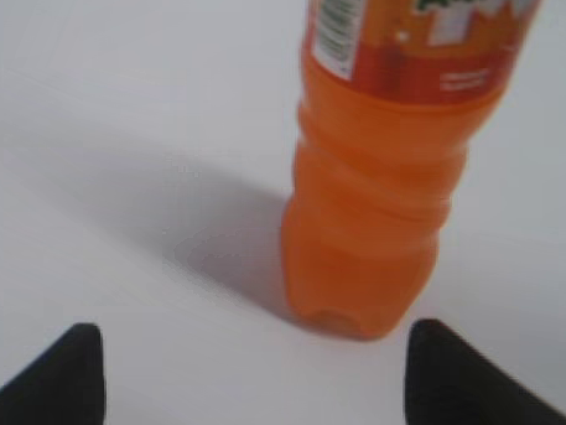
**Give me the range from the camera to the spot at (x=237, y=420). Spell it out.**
Seven inches

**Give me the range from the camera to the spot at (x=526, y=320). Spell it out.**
Eight inches

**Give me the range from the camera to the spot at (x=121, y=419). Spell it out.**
Seven inches

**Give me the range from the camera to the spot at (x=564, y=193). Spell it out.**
Ten inches

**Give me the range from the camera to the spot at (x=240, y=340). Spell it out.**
Eight inches

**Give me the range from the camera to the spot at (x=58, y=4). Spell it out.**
Thirteen inches

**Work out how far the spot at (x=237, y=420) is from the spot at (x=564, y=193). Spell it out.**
Six inches

